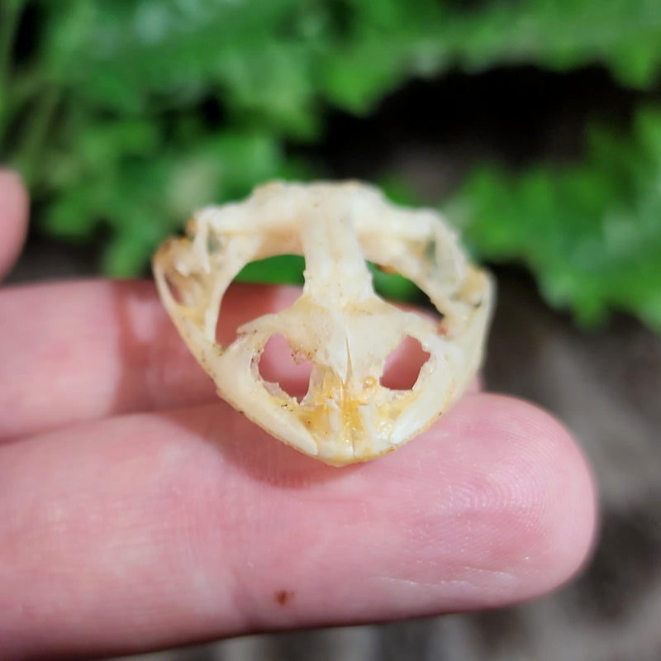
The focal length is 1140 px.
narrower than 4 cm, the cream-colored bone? Yes
